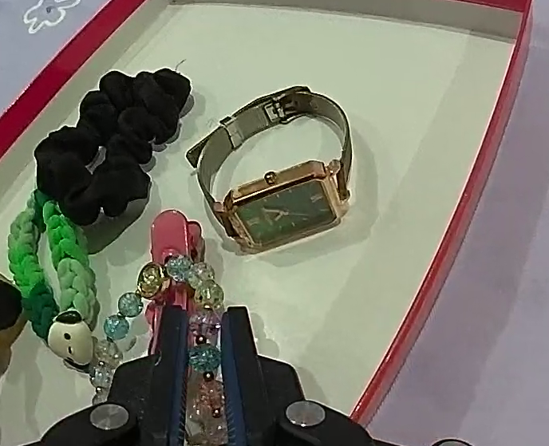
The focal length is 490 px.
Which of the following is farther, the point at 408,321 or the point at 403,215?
the point at 403,215

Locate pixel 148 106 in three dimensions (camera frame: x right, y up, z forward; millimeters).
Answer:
(-52, 48, 195)

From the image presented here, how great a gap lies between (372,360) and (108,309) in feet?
0.30

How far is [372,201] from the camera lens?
158 mm

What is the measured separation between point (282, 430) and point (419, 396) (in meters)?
0.06

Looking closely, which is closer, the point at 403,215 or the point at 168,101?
the point at 403,215

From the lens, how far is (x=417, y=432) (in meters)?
0.12

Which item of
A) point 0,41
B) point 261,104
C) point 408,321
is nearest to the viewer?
point 408,321

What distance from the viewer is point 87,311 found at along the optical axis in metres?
0.16

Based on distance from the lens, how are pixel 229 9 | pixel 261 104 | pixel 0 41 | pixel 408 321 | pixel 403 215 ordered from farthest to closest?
1. pixel 0 41
2. pixel 229 9
3. pixel 261 104
4. pixel 403 215
5. pixel 408 321

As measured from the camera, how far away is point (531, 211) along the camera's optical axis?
13.9 cm

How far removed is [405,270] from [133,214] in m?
0.10

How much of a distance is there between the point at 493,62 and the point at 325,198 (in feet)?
0.30

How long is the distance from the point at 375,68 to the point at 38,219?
154 millimetres

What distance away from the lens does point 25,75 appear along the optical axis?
256 mm

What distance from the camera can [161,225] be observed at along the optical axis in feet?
0.52

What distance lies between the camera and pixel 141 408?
80 mm

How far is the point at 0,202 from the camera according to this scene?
21.6 cm

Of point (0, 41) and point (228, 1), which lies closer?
point (228, 1)

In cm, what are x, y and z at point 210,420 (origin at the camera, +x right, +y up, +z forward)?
(-1.6, -5.4, 12.6)

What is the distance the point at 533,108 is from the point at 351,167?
71 mm

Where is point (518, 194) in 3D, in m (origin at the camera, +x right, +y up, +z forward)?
(0.078, 0.008, 0.143)

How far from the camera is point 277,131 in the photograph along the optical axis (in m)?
0.19
